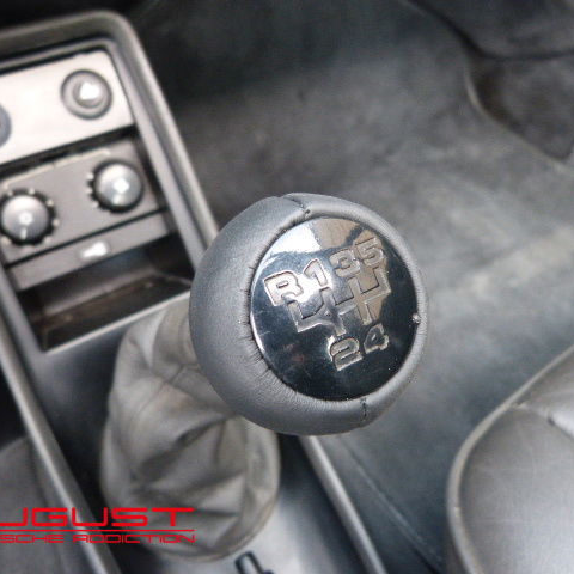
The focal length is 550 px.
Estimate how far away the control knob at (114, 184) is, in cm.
33.6
